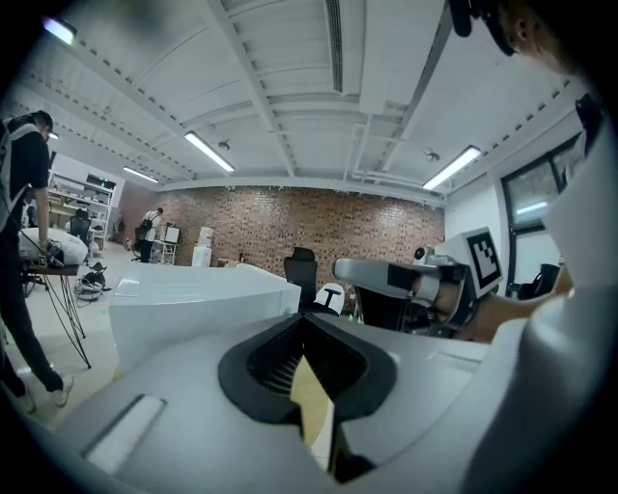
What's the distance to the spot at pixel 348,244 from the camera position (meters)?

That's 2.816 m.

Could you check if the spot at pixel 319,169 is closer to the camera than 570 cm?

Yes.

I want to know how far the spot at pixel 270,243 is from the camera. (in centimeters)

The spot at pixel 270,243 sits about 305.1 cm away.

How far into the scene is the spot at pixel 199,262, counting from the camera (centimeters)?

282.6 cm from the camera.

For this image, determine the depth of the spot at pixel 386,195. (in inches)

Around 106.3 in.

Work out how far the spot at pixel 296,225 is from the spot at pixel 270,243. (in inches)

Around 26.8 in, point to point.

